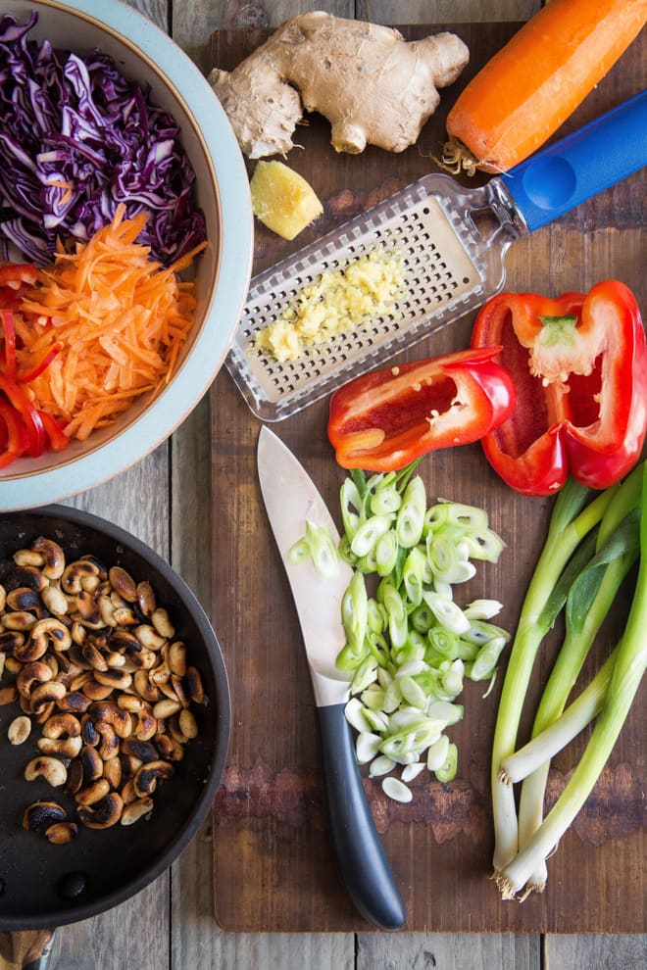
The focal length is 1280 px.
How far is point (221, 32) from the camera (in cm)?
66.9
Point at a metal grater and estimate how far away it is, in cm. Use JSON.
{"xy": [423, 309], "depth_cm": 67.0}
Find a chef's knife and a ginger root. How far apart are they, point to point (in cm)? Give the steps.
Chef's knife: pixel (328, 681), depth: about 65.9 cm
Ginger root: pixel (337, 83), depth: about 64.3 cm
Difference in the image plane: about 30.2 cm
Depth difference = 65.9 - 64.3 = 1.6 cm
Straight-line distance = sqrt(difference in the image plane^2 + depth difference^2) = sqrt(30.2^2 + 1.6^2) = 30.2 cm
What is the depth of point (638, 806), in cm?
67.0
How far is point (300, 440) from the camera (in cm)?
67.7
